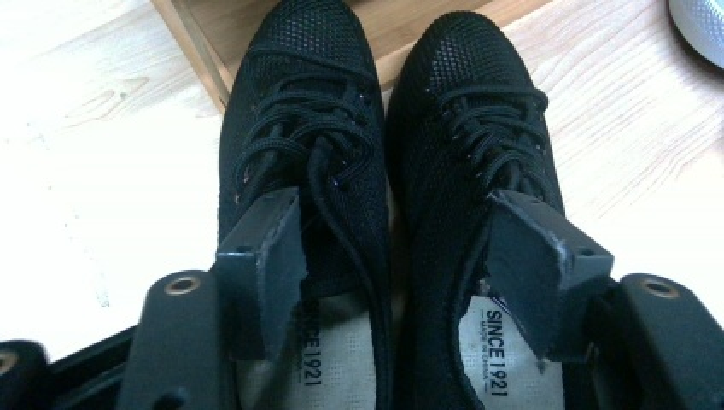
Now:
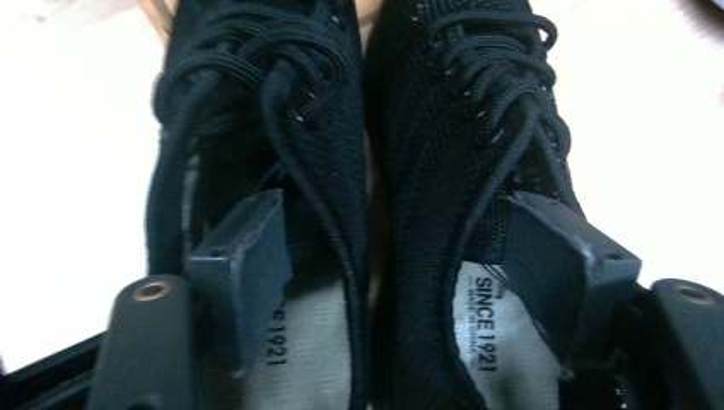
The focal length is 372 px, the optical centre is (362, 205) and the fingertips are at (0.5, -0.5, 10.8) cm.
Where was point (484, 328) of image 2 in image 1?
[495, 357]
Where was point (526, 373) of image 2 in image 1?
[536, 398]
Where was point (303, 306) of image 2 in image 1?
[335, 334]
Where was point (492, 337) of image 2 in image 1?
[503, 364]
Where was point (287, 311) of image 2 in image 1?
[322, 338]
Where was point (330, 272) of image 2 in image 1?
[358, 304]
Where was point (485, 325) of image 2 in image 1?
[496, 353]
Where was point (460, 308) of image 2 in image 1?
[473, 337]
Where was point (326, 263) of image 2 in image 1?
[356, 297]
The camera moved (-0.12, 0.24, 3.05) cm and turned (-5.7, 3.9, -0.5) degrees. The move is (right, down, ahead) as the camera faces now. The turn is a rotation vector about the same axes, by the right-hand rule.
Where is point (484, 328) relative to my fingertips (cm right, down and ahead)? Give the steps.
Same point in image 1: (495, 357)
Lens distortion: small
Corrected for the turn = (495, 357) rotated by (5.7, -3.9, 0.5) degrees = (462, 314)
Parallax in x = 462 − 484 = -22 px
Pixels from centre = 462 − 362 = 100 px
Depth = (focal length × move right − pixels from centre × move ahead) / parallax = (372 × (-0.12) − 100 × 3.05) / (-22) = (-44.64 − 305) / (-22) = -349.64 / (-22) = 15.9 cm
Right of the camera = (x − centre x) × depth / focal length = (484 − 362) × 15.9 / 372 = 5.2 cm
Down from the camera = (y − centre y) × depth / focal length = (328 − 205) × 15.9 / 372 = 5.3 cm
Offset = (right, down, depth) − fingertips = (5.2, 5.3, 15.9) − (0.5, -0.5, 10.8) = (4.7, 5.8, 5.1) cm
Between the fingers? no
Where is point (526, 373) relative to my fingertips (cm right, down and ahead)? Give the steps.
Same point in image 1: (536, 398)
Lens distortion: small
Corrected for the turn = (536, 398) rotated by (5.7, -3.9, 0.5) degrees = (498, 350)
Parallax in x = 498 − 526 = -28 px
Pixels from centre = 498 − 362 = 136 px
Depth = (focal length × move right − pixels from centre × move ahead) / parallax = (372 × (-0.12) − 136 × 3.05) / (-28) = (-44.64 − 414.8) / (-28) = -459.44 / (-28) = 16.4 cm
Right of the camera = (x − centre x) × depth / focal length = (526 − 362) × 16.4 / 372 = 7.2 cm
Down from the camera = (y − centre y) × depth / focal length = (373 − 205) × 16.4 / 372 = 7.4 cm
Offset = (right, down, depth) − fingertips = (7.2, 7.4, 16.4) − (0.5, -0.5, 10.8) = (6.7, 7.9, 5.6) cm
Between the fingers? no
